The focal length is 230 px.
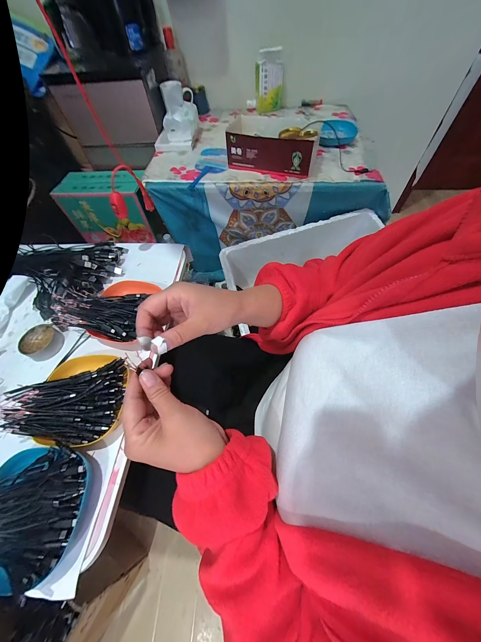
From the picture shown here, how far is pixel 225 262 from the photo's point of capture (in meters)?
0.71

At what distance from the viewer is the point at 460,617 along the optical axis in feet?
0.35

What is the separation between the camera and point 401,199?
142.3cm

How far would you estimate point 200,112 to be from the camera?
2.933ft

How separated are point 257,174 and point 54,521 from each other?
33.25 inches

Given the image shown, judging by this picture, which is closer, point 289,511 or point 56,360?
point 289,511

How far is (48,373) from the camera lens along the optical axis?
41.4 cm

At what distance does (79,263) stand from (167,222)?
38.6cm

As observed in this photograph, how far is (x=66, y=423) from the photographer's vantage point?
12.93 inches

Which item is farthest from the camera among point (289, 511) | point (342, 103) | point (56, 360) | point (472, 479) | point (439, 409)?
point (342, 103)

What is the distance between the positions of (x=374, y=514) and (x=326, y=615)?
0.276ft

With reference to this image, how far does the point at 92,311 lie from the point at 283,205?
61.9 cm

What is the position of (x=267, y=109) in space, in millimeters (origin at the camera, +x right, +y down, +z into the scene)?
(108, -837, 903)

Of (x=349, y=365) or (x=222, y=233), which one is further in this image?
(x=222, y=233)

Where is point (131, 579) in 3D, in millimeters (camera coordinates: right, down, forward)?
(-280, 663, 585)

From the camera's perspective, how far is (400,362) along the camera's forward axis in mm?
201

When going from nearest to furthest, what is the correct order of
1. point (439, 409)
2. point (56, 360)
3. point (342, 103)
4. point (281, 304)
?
1. point (439, 409)
2. point (281, 304)
3. point (56, 360)
4. point (342, 103)

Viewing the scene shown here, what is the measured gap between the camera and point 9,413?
33.0cm

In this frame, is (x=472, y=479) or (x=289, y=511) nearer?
(x=472, y=479)

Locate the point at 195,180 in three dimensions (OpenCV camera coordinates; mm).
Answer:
(-133, -415, 676)

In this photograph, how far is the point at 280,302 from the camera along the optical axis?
31.9cm

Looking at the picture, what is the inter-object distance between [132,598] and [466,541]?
0.88 metres
